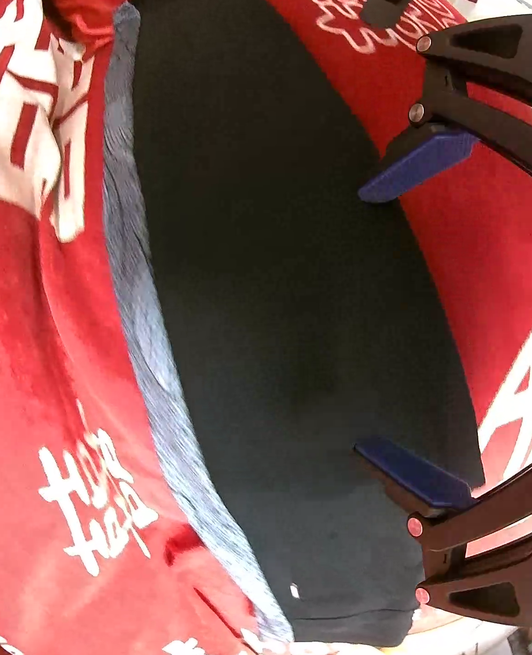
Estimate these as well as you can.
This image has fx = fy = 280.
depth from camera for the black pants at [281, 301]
155 millimetres
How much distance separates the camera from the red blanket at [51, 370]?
192 millimetres
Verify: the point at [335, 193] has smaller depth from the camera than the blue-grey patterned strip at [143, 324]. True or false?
true
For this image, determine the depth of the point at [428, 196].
133 millimetres
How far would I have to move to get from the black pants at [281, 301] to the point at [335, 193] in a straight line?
68 millimetres
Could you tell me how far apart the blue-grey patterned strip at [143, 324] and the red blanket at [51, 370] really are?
118 millimetres
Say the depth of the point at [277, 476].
176 millimetres
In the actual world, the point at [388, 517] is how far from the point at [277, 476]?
99 millimetres
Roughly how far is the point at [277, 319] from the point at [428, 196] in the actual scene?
117 millimetres
